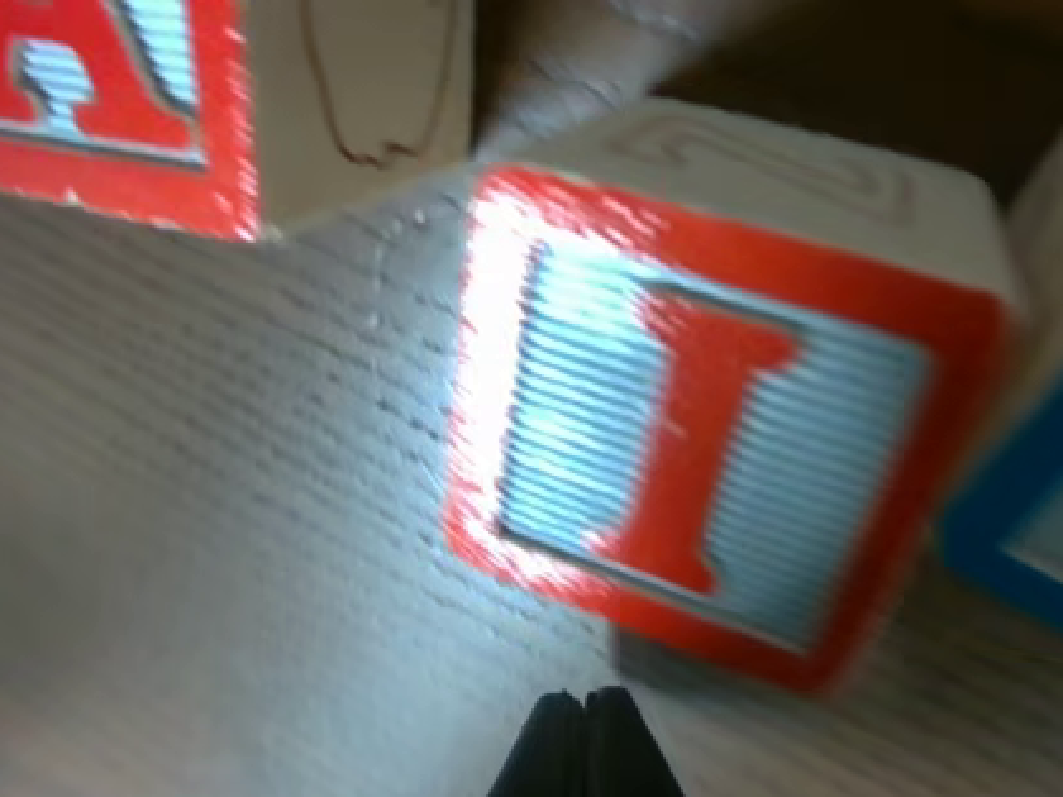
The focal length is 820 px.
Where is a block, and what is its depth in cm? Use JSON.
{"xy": [740, 312], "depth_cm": 4.3}
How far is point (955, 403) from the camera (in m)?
0.04
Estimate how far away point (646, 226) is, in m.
0.04
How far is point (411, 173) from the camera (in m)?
0.07
